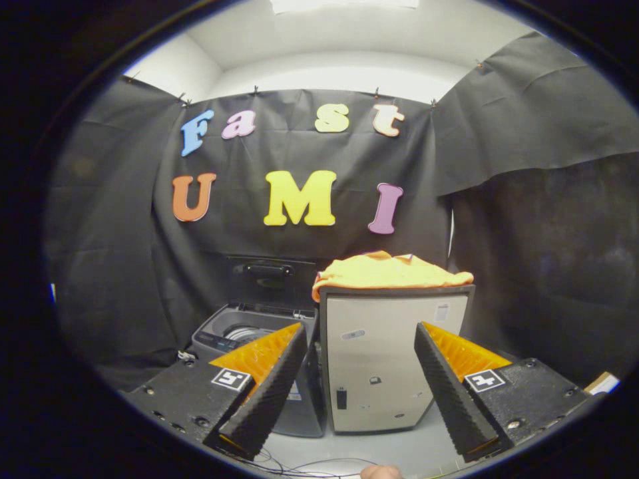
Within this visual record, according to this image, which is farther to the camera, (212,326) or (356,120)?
(356,120)

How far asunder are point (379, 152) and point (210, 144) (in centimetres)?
100.4

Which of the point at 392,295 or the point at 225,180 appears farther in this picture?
the point at 225,180

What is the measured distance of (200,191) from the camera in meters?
1.094

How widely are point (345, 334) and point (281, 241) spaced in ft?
2.388

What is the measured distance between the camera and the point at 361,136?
3.405 ft

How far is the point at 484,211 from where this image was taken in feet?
2.266

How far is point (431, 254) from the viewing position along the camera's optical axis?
3.195 ft

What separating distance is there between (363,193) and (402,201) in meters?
0.213

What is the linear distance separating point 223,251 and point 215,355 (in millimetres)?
759

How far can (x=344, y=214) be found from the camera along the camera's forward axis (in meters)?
1.065

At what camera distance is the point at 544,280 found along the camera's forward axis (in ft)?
1.263

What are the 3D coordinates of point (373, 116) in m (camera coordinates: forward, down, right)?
(1.029, -0.834, 0.267)

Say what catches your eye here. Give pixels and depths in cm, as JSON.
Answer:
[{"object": "stickered cabinet", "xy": [385, 359], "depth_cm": 45.5}, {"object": "open washing machine", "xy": [246, 332], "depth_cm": 70.9}]

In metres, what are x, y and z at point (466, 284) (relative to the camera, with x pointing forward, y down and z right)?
(0.414, 0.126, 0.346)

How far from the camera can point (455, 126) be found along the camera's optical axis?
782mm

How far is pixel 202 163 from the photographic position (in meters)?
1.057

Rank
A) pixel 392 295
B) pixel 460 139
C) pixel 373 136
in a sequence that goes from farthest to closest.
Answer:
pixel 373 136
pixel 460 139
pixel 392 295
